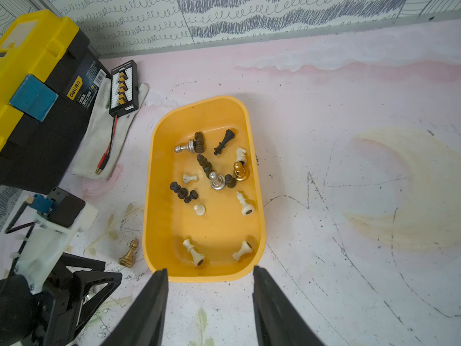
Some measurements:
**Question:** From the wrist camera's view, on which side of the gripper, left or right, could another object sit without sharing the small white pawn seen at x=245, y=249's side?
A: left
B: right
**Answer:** A

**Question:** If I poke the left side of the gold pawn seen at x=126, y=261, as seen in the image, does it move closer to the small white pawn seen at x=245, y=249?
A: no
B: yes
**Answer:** B

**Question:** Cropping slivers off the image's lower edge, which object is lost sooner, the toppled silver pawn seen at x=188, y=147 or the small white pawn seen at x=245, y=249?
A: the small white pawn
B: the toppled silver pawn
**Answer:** A

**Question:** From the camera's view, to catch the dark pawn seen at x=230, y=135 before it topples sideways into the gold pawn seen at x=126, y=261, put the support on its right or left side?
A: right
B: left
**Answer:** B

